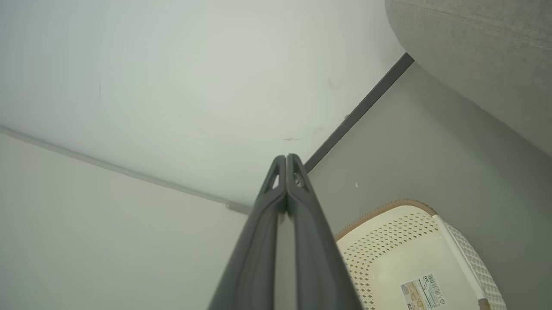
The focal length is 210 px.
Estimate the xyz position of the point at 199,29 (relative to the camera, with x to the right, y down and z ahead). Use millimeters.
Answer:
(-213, -343, 582)

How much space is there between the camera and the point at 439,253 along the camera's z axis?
404mm

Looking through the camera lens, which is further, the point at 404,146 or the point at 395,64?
the point at 395,64

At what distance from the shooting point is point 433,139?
1.718 ft

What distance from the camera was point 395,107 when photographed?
2.196 feet

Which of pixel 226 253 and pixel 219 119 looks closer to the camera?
pixel 219 119

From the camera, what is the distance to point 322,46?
0.62m

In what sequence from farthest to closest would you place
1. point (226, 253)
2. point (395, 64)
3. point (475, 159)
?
point (226, 253) > point (395, 64) > point (475, 159)

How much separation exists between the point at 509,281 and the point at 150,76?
95.8 centimetres

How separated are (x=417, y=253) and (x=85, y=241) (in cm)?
97.4

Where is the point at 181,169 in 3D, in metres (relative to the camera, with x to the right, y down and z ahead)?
(-0.418, 0.072, 0.937)

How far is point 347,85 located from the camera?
70.9 cm

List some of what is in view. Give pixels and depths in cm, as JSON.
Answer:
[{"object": "printed label", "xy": [425, 292], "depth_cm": 40.2}]

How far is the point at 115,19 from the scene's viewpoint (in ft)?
1.80

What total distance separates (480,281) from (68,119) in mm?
1163

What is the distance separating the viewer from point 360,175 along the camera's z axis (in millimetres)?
694

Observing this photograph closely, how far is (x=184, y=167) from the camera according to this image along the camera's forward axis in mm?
927

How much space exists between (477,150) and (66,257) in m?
1.15
